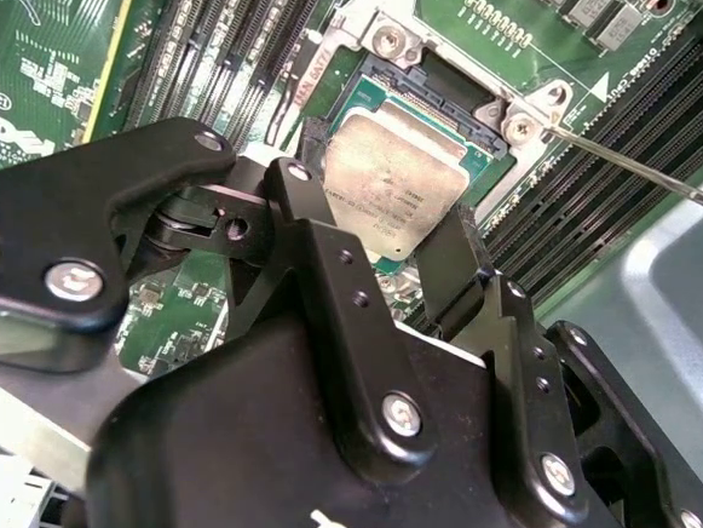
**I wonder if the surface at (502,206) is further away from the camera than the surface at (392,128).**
yep

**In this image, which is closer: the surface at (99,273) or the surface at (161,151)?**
the surface at (99,273)

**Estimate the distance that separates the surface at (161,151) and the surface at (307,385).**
approx. 57mm

